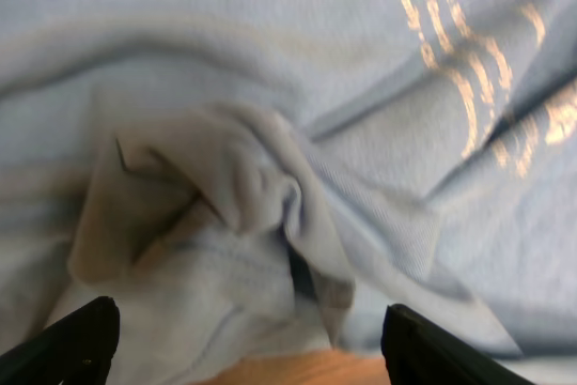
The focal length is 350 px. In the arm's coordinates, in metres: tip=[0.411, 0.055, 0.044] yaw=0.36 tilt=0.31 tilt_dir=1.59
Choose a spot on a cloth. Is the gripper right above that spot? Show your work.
Cloth: pixel (343, 85)
Going straight down, the gripper lands at: (240, 265)
Offset right in the picture: about 0.042 m
Offset up in the picture: about 0.069 m
Picture right, in the arm's axes = (cos(yaw), sin(yaw)) = (cos(0.36), sin(0.36)) = (0.936, 0.352)
Picture up, in the arm's axes = (-sin(yaw), cos(yaw)) = (-0.352, 0.936)
Move = offset right * picture right + offset up * picture up = 0.042 * (0.936, 0.352) + 0.069 * (-0.352, 0.936) = (0.015, 0.079) m
Goal = tip + move = (0.411, 0.055) + (0.015, 0.079) = (0.426, 0.134) m
Length of the move = sqrt(0.015^2 + 0.079^2) = 0.080 m
Lined up (within 0.02 m)? 0.080 >= 0.02, so no
